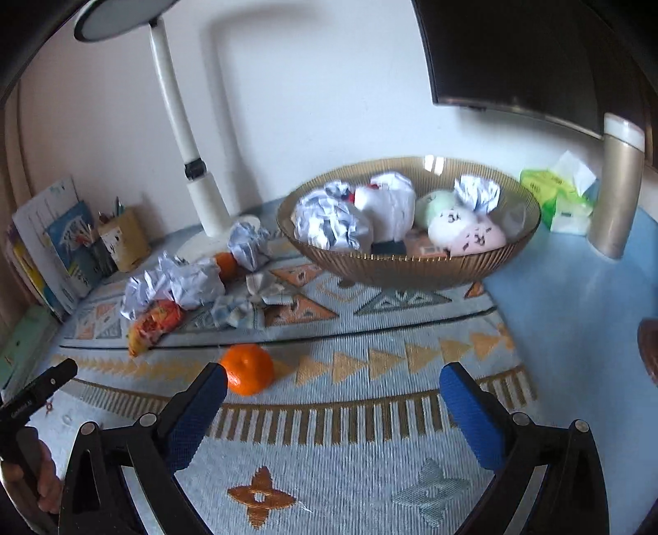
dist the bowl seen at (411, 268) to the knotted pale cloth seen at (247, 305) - 5.9 in
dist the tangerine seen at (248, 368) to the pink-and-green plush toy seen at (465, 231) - 8.2 in
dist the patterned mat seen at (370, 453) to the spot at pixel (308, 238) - 6.2 in
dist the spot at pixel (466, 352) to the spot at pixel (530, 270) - 5.5 in
